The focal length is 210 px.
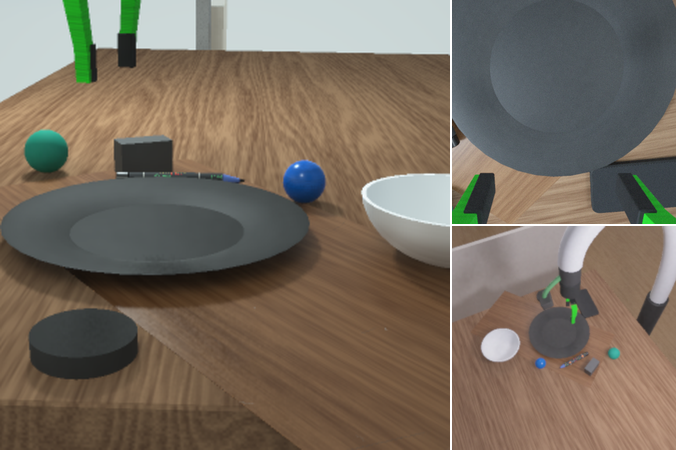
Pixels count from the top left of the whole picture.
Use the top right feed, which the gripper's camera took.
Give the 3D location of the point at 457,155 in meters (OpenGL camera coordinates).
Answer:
(-0.125, -0.051, -0.237)

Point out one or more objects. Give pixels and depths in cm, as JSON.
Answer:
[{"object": "phone", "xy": [659, 178], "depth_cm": 26.2}, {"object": "plate", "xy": [558, 67], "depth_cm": 20.9}]

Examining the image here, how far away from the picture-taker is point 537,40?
0.20 m

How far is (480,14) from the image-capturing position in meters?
0.18

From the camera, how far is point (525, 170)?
23.5 cm

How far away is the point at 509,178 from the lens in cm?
25.4

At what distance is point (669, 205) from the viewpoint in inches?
10.93

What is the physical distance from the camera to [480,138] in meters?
0.22

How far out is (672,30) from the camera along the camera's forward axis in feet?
0.65

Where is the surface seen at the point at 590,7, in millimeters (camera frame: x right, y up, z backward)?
(24, 95, -193)

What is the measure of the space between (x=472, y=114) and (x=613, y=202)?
0.20 meters

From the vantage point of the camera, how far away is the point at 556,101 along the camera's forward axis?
221mm

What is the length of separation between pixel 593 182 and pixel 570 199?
0.138 ft
